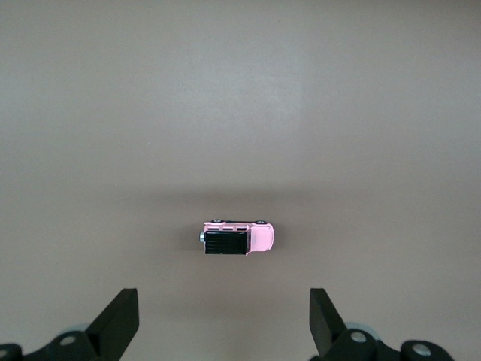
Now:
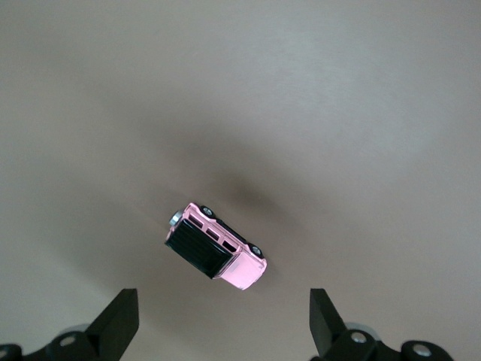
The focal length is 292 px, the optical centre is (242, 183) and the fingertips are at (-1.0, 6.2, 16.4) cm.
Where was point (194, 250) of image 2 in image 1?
[224, 244]
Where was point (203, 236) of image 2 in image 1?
[223, 233]
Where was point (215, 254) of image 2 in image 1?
[237, 238]
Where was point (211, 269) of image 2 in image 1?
[241, 249]
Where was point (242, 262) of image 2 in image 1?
[256, 232]
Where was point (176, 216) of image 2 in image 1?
[201, 234]
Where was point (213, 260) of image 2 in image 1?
[238, 242]
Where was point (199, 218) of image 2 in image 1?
[215, 226]
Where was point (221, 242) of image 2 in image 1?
[235, 229]
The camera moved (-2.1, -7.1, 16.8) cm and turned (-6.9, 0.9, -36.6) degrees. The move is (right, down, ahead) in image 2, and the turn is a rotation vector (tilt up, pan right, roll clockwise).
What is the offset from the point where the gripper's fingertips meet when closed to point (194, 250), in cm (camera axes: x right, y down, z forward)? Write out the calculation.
In image 1: (224, 244)
Lens distortion: small
Corrected for the turn = (224, 244) rotated by (6.9, -0.9, 36.6) degrees = (198, 187)
Disparity in y = 187 − 250 = -63 px
Pixels from centre = 187 − 183 = 4 px
Depth = (focal length × move down − pixels from centre × move ahead) / disparity = (292 × (-7.1) − 4 × 16.8) / (-63) = (-2073.2 − 67.2) / (-63) = -2140.4 / (-63) = 34.0 cm
Right of the camera ≈ -5.7 cm
Down from the camera ≈ 7.7 cm
Offset = (right, down, depth) − fingertips = (-5.7, 7.7, 34.0) − (-1.0, 6.2, 16.4) = (-4.7, 1.5, 17.6) cm
Between the fingers? no
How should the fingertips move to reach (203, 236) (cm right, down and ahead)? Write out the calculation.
In image 1: (223, 233)
Lens distortion: small
Corrected for the turn = (223, 233) rotated by (6.9, -0.9, 36.6) degrees = (204, 177)
Disparity in y = 177 − 236 = -59 px
Pixels from centre = 177 − 183 = -6 px
Depth = (focal length × move down − pixels from centre × move ahead) / disparity = (292 × (-7.1) − (-6) × 16.8) / (-59) = (-2073.2 − (-100.8)) / (-59) = -1972.4 / (-59) = 33.4 cm
Right of the camera = (x − centre x) × depth / focal length = (203 − 242) × 33.4 / 292 = -4.5 cm
Down from the camera = (y − centre y) × depth / focal length = (236 − 183) × 33.4 / 292 = 6.1 cm
Offset = (right, down, depth) − fingertips = (-4.5, 6.1, 33.4) − (-1.0, 6.2, 16.4) = (-3.5, -0.1, 17.0) cm
Between the fingers? no
